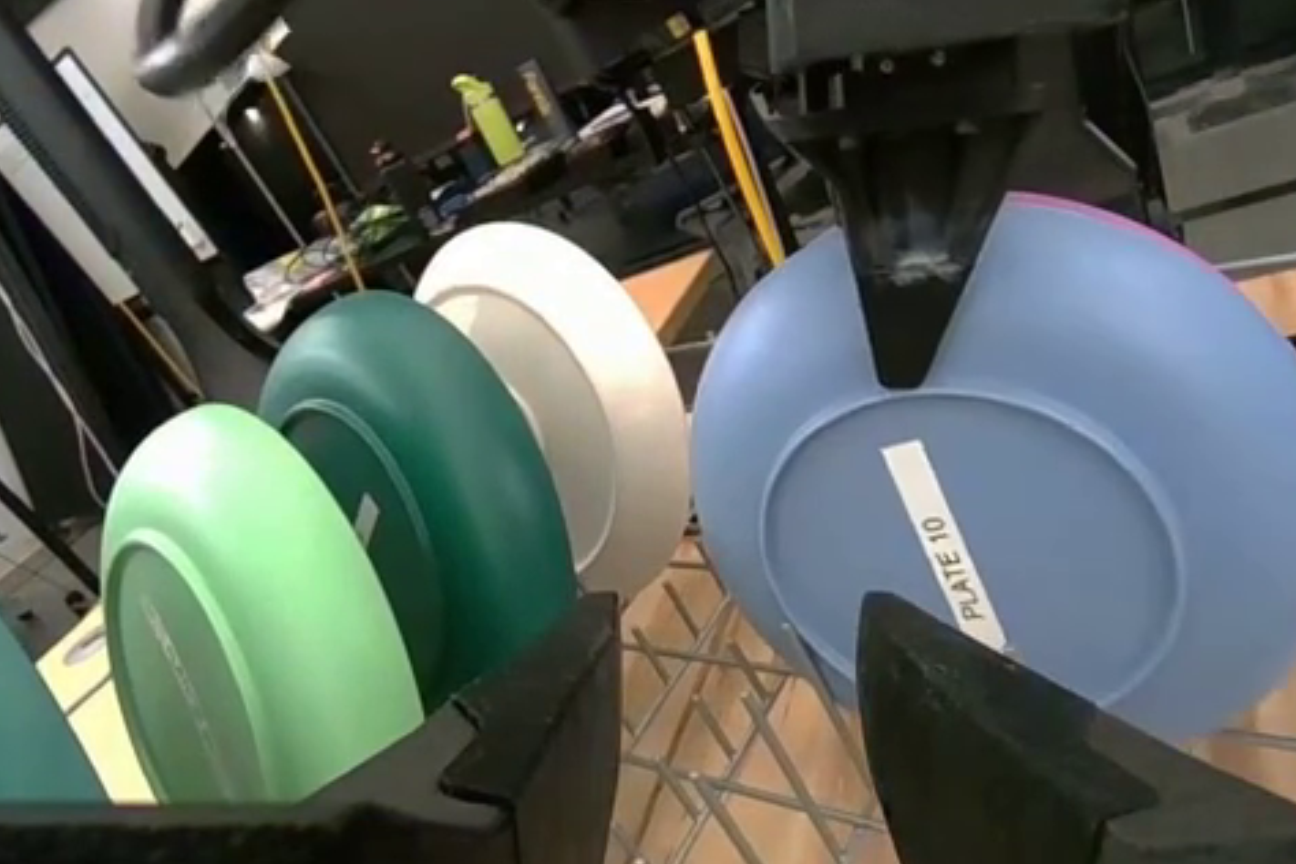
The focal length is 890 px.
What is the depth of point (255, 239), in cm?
357.9
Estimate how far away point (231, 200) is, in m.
3.508
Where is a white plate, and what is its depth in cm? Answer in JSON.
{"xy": [518, 288], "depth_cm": 43.5}
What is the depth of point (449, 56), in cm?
289.2
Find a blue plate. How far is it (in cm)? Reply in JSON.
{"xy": [1089, 493], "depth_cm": 23.3}
